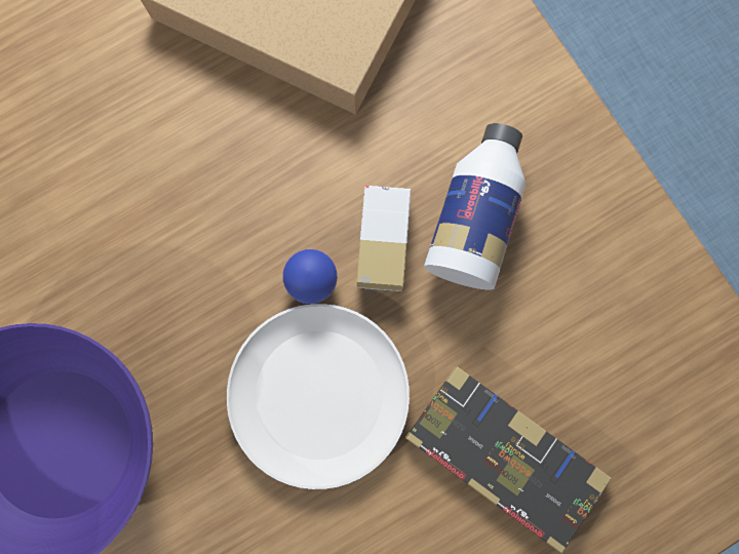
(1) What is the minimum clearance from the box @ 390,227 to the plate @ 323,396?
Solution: Around 2 cm
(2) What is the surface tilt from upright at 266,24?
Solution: Around 90 degrees
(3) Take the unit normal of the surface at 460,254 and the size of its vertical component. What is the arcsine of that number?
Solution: Around 78 degrees
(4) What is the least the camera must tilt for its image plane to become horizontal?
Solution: Around 9 degrees
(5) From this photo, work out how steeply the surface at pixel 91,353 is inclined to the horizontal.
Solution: Around 59 degrees
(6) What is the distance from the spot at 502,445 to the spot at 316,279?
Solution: Around 19 cm
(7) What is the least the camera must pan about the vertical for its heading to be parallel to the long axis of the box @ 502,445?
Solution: Around 52 degrees
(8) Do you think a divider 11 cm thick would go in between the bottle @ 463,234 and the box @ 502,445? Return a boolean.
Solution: False
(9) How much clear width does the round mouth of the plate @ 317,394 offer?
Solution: Around 14 cm
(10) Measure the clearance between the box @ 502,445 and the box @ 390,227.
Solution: Around 7 cm
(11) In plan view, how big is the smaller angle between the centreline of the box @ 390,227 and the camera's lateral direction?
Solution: Around 85 degrees
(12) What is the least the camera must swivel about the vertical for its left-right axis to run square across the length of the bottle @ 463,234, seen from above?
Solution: Around 20 degrees
